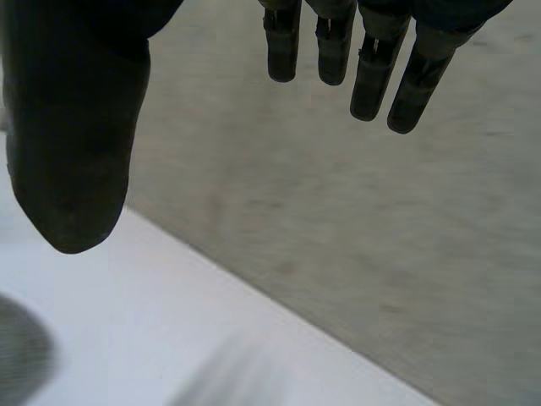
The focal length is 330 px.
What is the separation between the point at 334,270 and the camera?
24.42 inches

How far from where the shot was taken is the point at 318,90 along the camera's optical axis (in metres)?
0.605

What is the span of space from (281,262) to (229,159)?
0.227 metres

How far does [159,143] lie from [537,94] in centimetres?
67.7

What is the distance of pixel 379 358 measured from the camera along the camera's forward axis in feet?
1.993

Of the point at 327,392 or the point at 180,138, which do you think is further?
the point at 180,138

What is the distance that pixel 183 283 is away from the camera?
56.6 centimetres

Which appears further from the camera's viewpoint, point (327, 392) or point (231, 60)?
point (231, 60)

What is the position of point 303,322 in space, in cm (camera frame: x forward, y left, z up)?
(62.9, -6.9, -23.1)

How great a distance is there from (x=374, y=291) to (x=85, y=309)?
464mm

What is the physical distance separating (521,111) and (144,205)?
2.338 ft

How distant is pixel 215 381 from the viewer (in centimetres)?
43.2

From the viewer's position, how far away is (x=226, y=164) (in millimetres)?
665

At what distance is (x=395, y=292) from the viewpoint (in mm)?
593

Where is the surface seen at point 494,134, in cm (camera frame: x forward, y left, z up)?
(53.3, -36.8, 10.6)

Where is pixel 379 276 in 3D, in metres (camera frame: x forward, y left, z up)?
(0.599, -0.201, -0.137)

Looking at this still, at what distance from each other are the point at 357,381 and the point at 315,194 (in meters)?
0.324

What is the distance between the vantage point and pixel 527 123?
520mm

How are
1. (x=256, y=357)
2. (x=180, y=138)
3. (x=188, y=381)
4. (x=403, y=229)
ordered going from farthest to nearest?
(x=180, y=138), (x=403, y=229), (x=256, y=357), (x=188, y=381)

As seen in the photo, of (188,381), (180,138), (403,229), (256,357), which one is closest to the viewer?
(188,381)

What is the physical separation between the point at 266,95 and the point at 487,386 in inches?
25.38

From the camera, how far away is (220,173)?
2.198 ft
